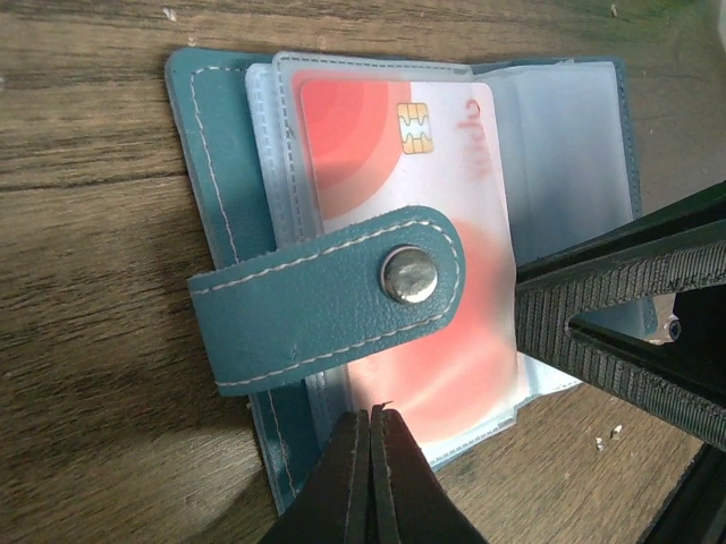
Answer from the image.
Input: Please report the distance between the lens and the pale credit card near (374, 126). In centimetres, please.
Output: Its depth is about 9.4 centimetres.
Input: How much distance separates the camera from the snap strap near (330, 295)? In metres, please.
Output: About 0.072 metres from the camera.
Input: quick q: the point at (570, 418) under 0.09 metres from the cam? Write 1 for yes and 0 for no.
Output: 0
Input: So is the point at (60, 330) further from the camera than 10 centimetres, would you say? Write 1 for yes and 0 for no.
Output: 0
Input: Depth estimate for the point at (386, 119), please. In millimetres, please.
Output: 95 millimetres, roughly.
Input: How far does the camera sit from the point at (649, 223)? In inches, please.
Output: The depth is 4.7 inches.
